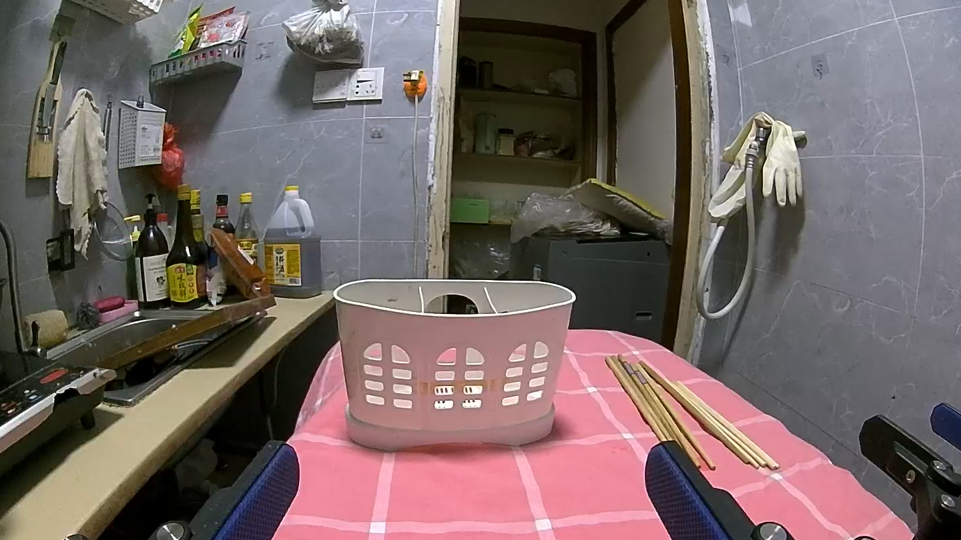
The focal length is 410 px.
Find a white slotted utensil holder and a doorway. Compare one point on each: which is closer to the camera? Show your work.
White slotted utensil holder: at (452, 372), depth: about 30.7 cm
Doorway: at (560, 145), depth: about 212.2 cm
Compare the depths: 30.7 < 212.2
Answer: white slotted utensil holder
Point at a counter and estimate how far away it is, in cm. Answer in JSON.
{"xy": [132, 432], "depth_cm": 28.5}
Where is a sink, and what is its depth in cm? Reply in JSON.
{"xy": [133, 331], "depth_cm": 59.2}
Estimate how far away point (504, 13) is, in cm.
178.5
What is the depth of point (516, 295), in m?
0.358
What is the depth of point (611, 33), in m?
1.712
